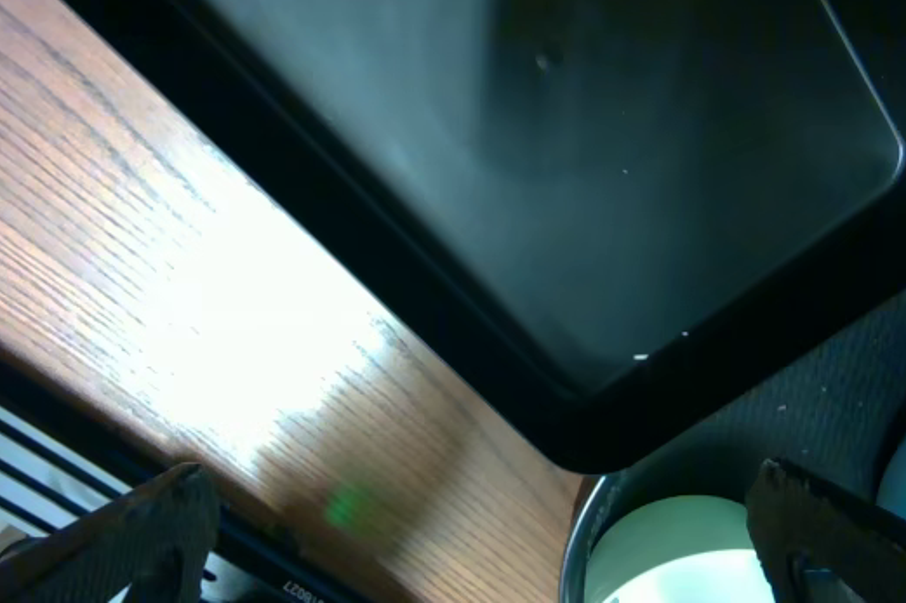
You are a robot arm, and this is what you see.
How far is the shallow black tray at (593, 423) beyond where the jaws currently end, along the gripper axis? About 12.5 cm
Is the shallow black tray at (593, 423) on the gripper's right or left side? Right
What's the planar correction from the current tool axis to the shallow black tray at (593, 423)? 4.8 cm right, 8.7 cm down
